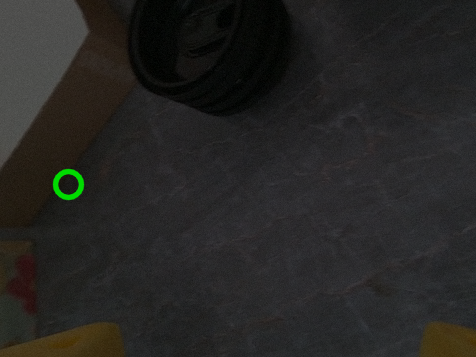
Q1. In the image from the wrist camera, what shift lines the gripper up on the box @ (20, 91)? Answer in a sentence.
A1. To face the box @ (20, 91) head-on, the hand should translate 21.8 cm left and 0.8 cm up.

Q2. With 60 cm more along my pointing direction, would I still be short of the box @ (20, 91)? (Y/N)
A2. N

